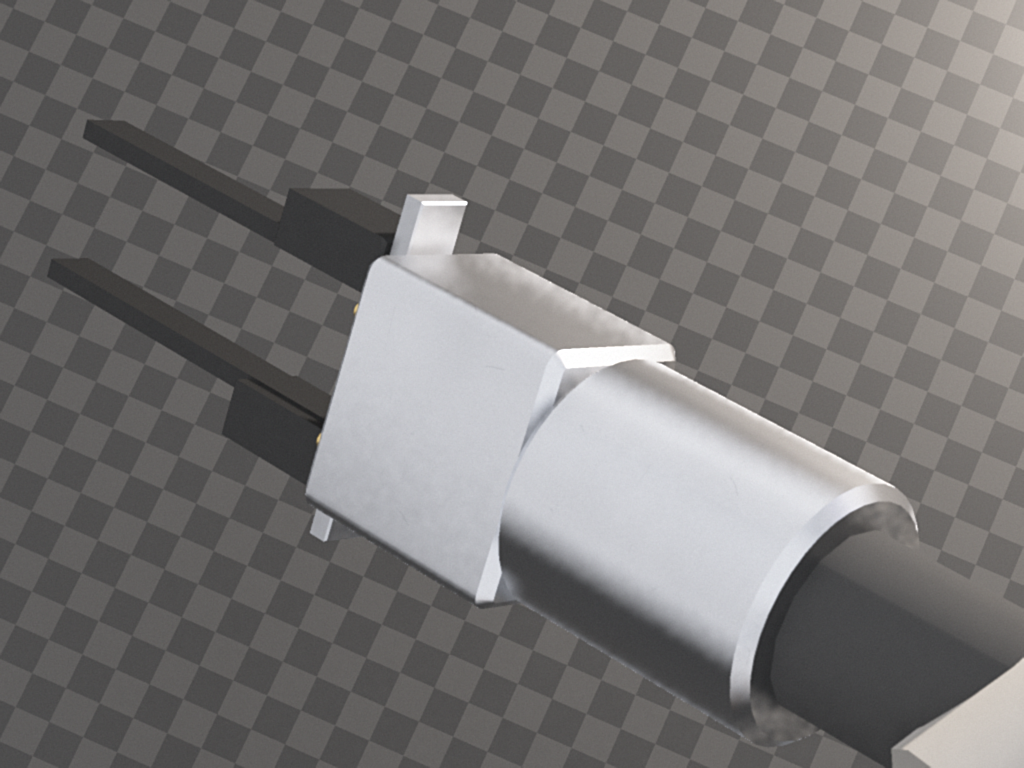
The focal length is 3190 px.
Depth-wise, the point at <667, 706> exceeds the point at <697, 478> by 340mm.
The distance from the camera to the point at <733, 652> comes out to 683mm.
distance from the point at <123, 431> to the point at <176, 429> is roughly 18mm
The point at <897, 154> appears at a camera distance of 1091mm.
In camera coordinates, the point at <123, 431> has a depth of 1063mm.
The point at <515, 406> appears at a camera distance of 729mm.
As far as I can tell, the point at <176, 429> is 1064mm from the camera.
